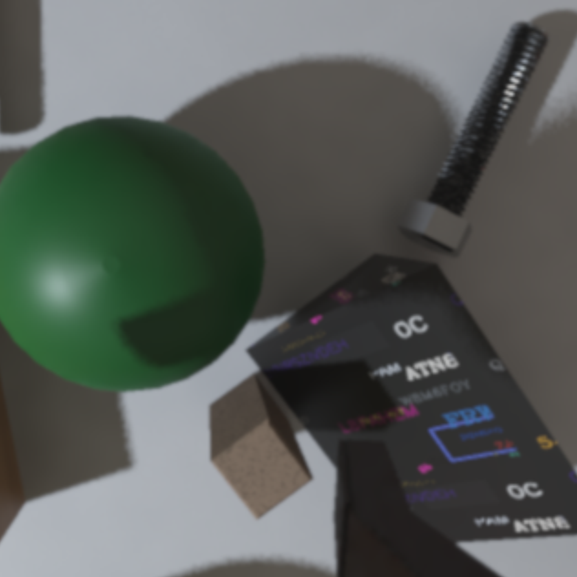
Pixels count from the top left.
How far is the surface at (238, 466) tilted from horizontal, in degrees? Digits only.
0

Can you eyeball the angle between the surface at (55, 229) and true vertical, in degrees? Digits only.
67

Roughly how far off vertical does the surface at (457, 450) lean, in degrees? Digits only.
42

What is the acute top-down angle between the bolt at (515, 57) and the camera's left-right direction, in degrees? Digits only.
65

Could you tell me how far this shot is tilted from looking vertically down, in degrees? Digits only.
9

